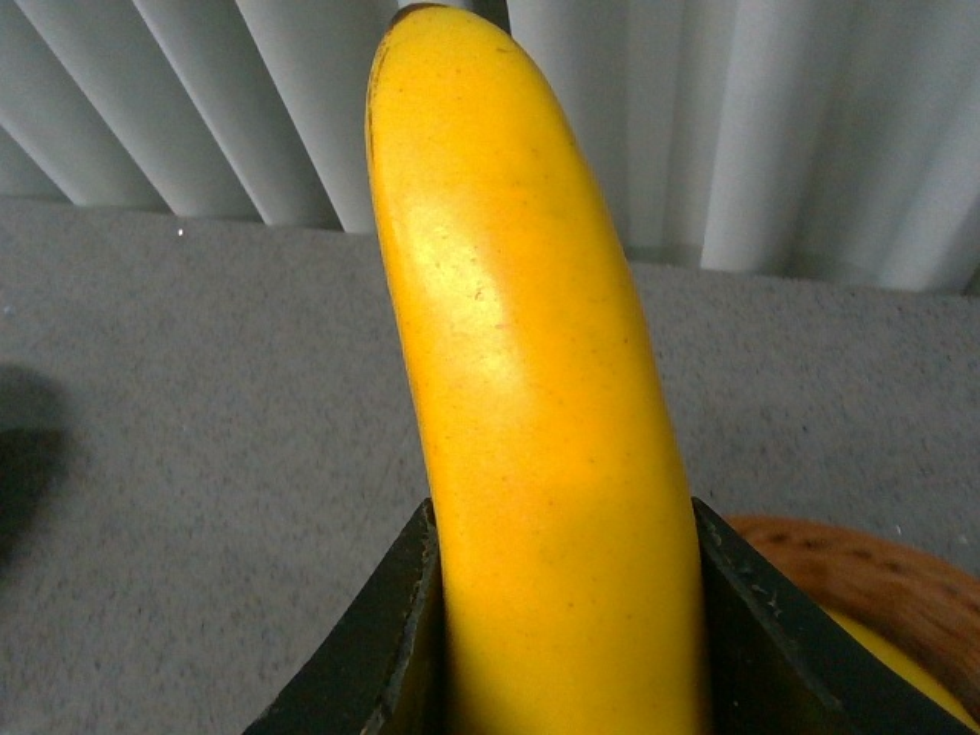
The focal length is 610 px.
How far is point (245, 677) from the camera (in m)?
0.30
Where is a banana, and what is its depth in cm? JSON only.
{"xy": [559, 486], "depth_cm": 6.9}
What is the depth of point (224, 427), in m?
0.40
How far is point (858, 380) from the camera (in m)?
0.34
